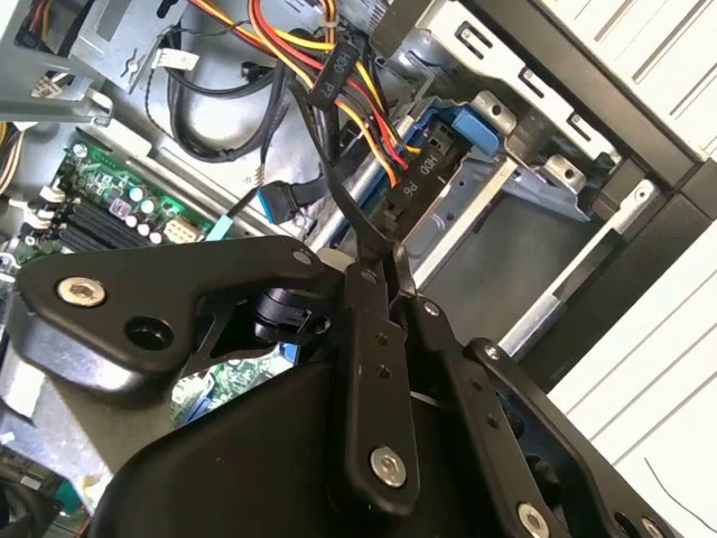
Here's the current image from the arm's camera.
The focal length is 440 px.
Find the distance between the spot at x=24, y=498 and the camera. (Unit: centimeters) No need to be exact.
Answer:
Depth: 30 cm.
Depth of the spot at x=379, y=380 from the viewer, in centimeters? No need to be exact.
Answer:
8 cm from the camera.
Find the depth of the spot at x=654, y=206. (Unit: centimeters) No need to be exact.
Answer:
The spot at x=654, y=206 sits about 15 cm away.
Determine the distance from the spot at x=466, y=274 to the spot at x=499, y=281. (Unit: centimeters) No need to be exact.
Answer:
approx 6 cm
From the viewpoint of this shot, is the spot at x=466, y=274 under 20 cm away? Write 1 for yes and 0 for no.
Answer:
0
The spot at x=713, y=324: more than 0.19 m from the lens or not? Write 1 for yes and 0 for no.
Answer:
1
